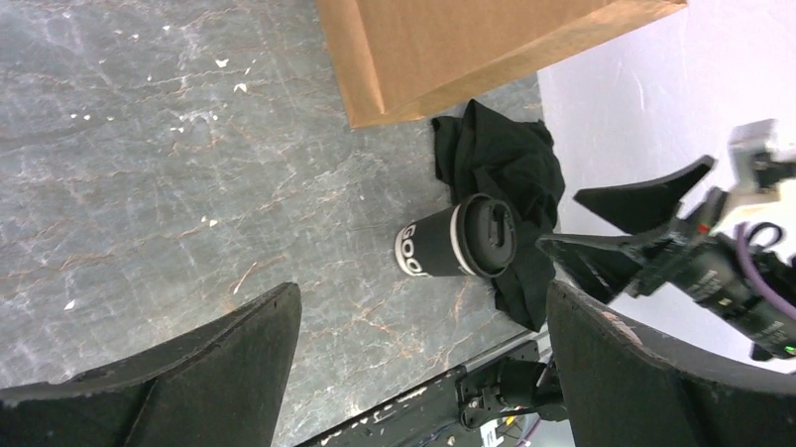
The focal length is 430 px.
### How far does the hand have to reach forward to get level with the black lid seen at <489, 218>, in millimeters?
212 mm in the pointing direction.

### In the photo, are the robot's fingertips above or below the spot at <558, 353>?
In the photo, the robot's fingertips are above the spot at <558, 353>.

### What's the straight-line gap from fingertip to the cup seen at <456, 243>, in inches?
The fingertips are 11.1 in from the cup seen at <456, 243>.

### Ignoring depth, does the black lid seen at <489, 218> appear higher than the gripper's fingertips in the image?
Yes.

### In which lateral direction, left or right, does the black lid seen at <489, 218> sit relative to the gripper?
The answer is right.

